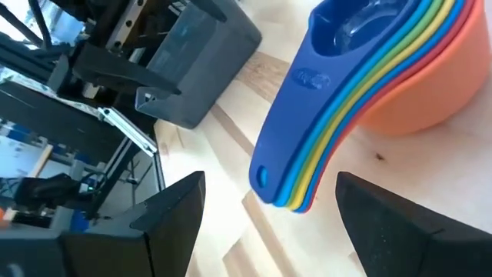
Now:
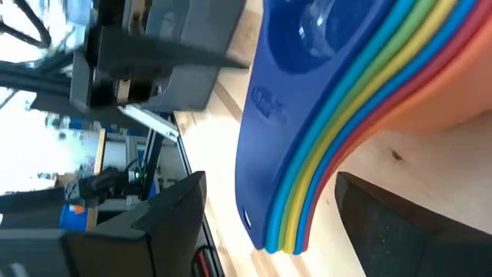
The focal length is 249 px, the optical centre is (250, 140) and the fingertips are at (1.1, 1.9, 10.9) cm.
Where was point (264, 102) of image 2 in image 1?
[305, 76]
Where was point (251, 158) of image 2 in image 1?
[281, 121]
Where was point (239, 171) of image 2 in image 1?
[265, 133]
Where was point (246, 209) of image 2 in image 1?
[264, 167]
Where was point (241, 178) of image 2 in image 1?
[265, 139]
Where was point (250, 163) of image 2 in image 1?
[278, 126]
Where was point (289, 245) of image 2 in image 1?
[296, 203]
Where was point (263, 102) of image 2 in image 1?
[304, 76]
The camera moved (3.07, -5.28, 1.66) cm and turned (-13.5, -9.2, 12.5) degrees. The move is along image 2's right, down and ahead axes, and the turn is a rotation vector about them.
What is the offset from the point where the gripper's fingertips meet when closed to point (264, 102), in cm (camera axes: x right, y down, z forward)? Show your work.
In image 1: (305, 76)
Lens distortion: small
Without the rotation = (305, 76) rotated by (13.5, 9.2, -12.5) degrees = (332, -14)
Shift in y = -14 - 102 = -116 px
Pixels from centre = -14 - 140 = -154 px
Depth = (focal length * move down - pixels from centre * move ahead) / shift = (249 * (-5.28) - (-154) * 1.66) / (-116) = (-1314.72 - (-255.64)) / (-116) = -1059.08 / (-116) = 9.1 cm
Right of the camera = (x - centre x) * depth / focal length = (264 - 250) * 9.1 / 249 = 0.5 cm
Down from the camera = (y - centre y) * depth / focal length = (102 - 140) * 9.1 / 249 = -1.4 cm
From the fingertips = (right, down, depth) - fingertips = (0.5, -1.4, 9.1) - (1.1, 1.9, 10.9) = (-0.6, -3.3, -1.8) cm
Between the fingers? no
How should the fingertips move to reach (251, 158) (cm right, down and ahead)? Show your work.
In image 1: (281, 121)
Lens distortion: small
Without the rotation = (281, 121) rotated by (13.5, 9.2, -12.5) degrees = (313, 47)
Shift in y = 47 - 158 = -111 px
Pixels from centre = 47 - 140 = -93 px
Depth = (focal length * move down - pixels from centre * move ahead) / shift = (249 * (-5.28) - (-93) * 1.66) / (-111) = (-1314.72 - (-154.38)) / (-111) = -1160.34 / (-111) = 10.5 cm
Right of the camera = (x - centre x) * depth / focal length = (251 - 250) * 10.5 / 249 = 0.0 cm
Down from the camera = (y - centre y) * depth / focal length = (158 - 140) * 10.5 / 249 = 0.8 cm
From the fingertips = (right, down, depth) - fingertips = (0.0, 0.8, 10.5) - (1.1, 1.9, 10.9) = (-1.1, -1.1, -0.4) cm
Between the fingers? maybe
